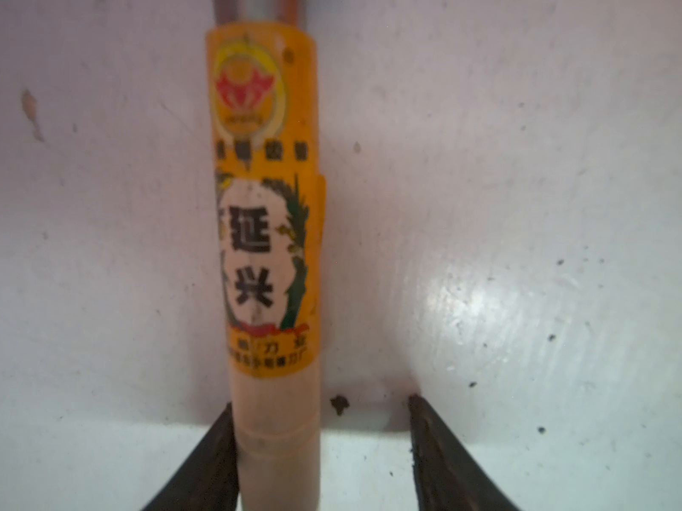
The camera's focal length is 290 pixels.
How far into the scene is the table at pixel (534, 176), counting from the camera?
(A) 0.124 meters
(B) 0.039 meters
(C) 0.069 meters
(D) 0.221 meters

(C)

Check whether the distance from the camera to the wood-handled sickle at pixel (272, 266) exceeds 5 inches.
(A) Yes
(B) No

(B)

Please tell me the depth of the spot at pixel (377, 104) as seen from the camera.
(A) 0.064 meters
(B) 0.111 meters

(A)

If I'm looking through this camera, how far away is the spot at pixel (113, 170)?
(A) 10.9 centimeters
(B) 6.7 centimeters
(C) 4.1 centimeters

(B)

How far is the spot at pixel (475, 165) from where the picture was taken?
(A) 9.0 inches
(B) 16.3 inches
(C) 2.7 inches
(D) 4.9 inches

(C)

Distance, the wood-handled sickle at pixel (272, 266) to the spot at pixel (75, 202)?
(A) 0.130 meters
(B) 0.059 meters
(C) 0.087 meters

(B)

